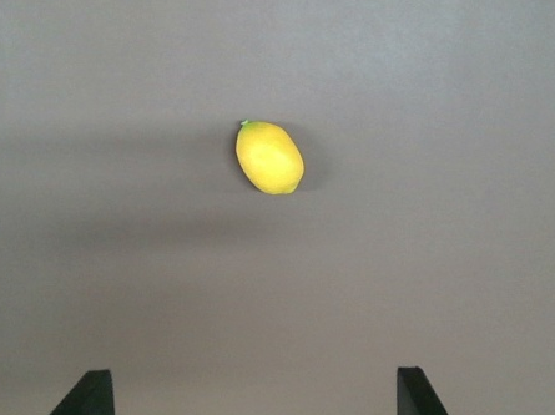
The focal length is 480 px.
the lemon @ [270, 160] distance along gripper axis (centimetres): 36
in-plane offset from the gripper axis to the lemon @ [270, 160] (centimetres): left 1 / up 6
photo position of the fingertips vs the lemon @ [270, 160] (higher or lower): lower
